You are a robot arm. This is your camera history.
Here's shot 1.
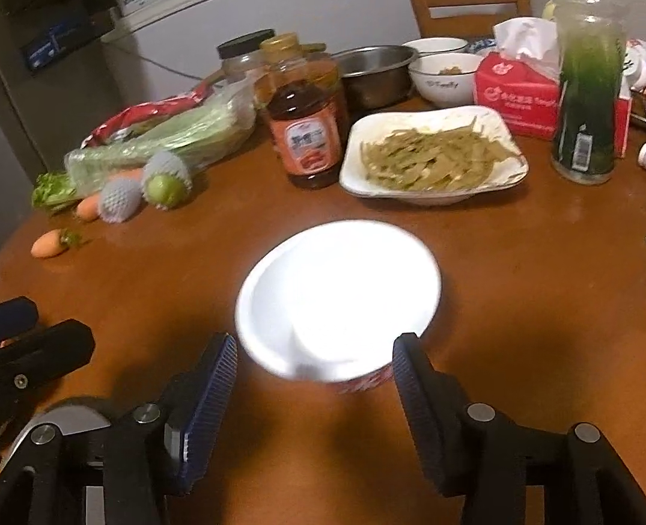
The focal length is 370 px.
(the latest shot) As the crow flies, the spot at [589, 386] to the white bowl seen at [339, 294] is 16.8 cm.
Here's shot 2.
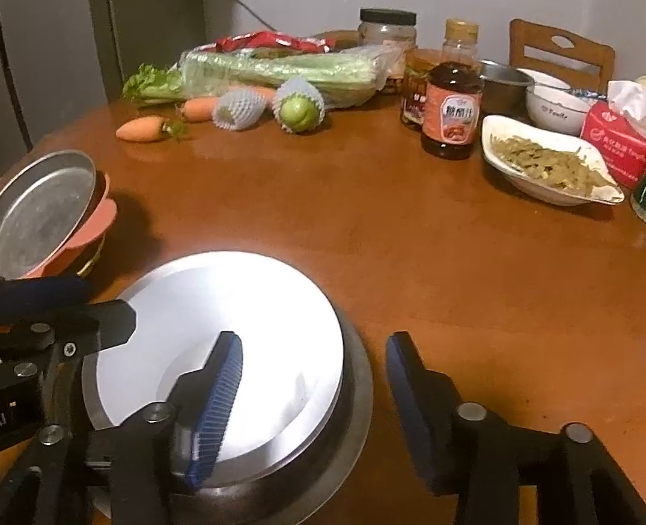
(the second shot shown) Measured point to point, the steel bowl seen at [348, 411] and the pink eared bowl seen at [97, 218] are 20.3 cm apart.
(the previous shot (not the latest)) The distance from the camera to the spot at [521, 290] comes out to 22.7 cm.
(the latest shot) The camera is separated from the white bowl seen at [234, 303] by 18.1 cm.
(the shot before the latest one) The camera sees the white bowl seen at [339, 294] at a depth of 23.3 cm.
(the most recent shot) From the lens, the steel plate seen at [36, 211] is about 25.7 cm away.
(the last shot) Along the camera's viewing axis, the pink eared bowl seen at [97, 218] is 21.9 cm out.
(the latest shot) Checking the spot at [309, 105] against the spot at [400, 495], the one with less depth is the spot at [400, 495].
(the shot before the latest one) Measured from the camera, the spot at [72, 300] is 33.5 cm away.
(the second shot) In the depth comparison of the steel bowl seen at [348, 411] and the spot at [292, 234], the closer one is the steel bowl seen at [348, 411].
